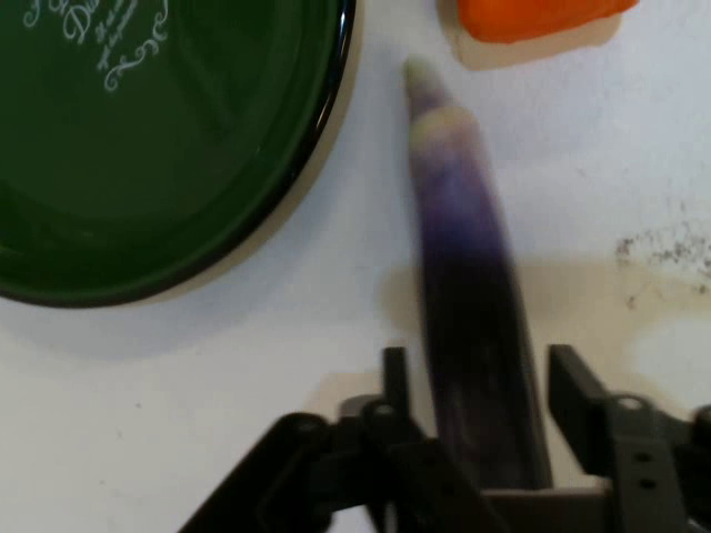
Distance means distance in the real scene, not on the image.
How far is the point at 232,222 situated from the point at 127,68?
0.275ft

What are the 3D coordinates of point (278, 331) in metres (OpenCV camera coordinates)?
(-0.030, 0.026, 0.262)

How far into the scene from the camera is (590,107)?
0.22 metres

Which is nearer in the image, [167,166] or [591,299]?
[591,299]

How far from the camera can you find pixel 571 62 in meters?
0.22

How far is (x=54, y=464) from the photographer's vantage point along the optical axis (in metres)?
0.30

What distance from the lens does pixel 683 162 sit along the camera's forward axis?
216 mm

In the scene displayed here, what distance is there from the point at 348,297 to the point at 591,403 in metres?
0.12

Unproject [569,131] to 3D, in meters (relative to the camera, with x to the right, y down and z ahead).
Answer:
(0.071, -0.045, 0.224)

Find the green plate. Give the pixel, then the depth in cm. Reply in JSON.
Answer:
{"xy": [168, 167], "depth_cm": 25.9}

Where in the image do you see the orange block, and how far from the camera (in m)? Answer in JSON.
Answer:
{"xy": [539, 17], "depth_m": 0.190}

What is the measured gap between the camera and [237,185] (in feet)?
0.79

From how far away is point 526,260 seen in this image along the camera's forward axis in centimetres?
23.3

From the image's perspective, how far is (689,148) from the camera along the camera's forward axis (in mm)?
215

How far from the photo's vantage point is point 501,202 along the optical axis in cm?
23.3

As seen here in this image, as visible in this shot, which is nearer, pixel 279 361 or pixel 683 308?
pixel 683 308

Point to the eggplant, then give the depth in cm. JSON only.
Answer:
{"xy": [467, 255], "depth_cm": 23.1}

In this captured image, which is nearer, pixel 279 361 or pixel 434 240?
pixel 434 240

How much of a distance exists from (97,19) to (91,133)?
0.143 ft

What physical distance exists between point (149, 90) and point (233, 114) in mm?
37
